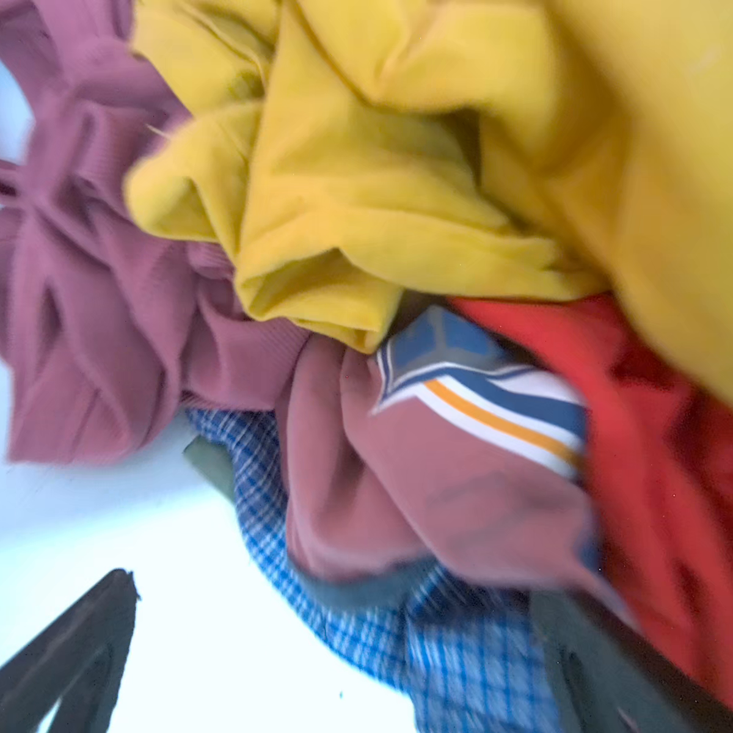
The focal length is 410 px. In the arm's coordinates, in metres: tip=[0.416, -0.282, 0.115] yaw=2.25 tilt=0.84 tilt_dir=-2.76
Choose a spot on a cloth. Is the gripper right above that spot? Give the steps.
Cloth: at (106, 309)
Spot straight below the gripper: (289, 573)
Error right in the picture ~ -0.064 m
Error up in the picture ~ 0.077 m
Picture right, in the arm's axes = (cos(yaw), sin(yaw)) = (cos(2.25), sin(2.25)) = (-0.628, 0.778)
Picture up, in the arm's axes = (-sin(yaw), cos(yaw)) = (-0.778, -0.628)
Move = error right * picture right + error up * picture up = -0.064 * (-0.628, 0.778) + 0.077 * (-0.778, -0.628) = (-0.020, -0.098) m
Goal = tip + move = (0.416, -0.282) + (-0.020, -0.098) = (0.396, -0.380) m
Distance to move = sqrt((-0.020)**2 + (-0.098)**2) = 0.100 m
Lined up (within 0.02 m)? 0.100 >= 0.02, so no
